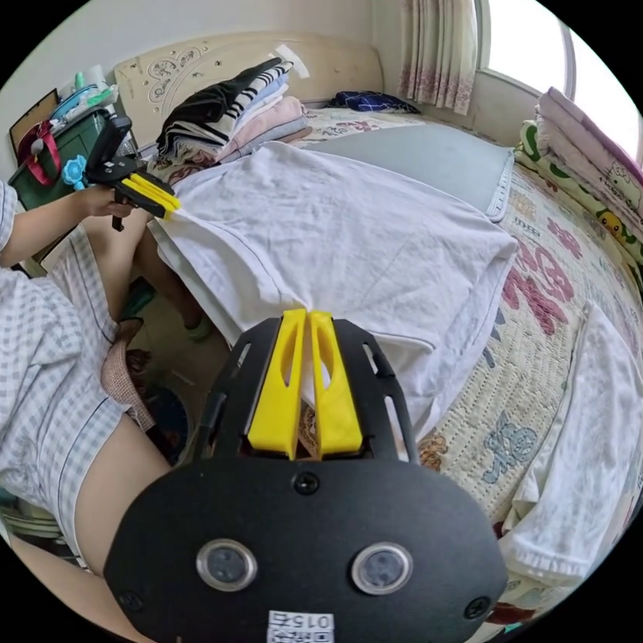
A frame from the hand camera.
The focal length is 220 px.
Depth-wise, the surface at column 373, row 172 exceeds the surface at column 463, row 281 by 0.149 m.
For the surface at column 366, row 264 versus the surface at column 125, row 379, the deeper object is the surface at column 125, row 379.
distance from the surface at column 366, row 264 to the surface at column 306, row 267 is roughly 0.080 m
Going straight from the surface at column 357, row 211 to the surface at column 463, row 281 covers 0.199 m.
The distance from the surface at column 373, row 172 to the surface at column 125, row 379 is 0.777 m.
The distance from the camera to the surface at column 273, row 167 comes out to 0.457 m.
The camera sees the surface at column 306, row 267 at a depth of 0.278 m.
